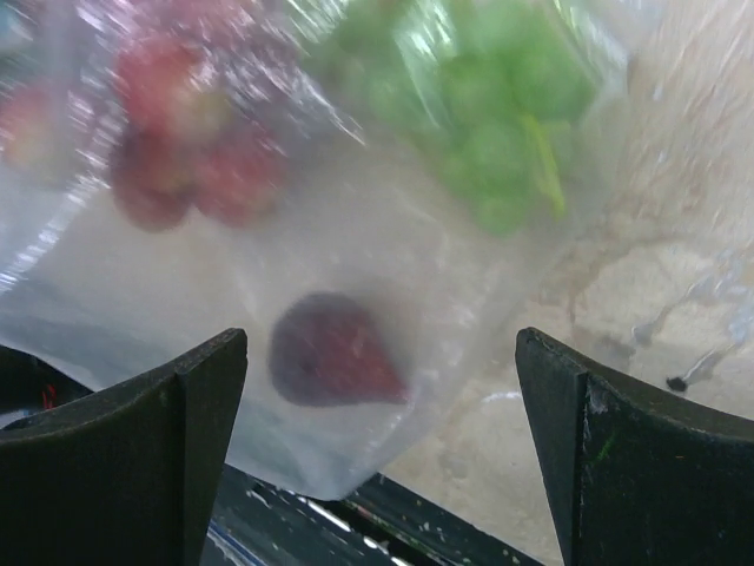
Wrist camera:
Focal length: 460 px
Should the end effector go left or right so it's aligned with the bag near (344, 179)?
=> left
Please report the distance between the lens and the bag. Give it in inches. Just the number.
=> 8.2
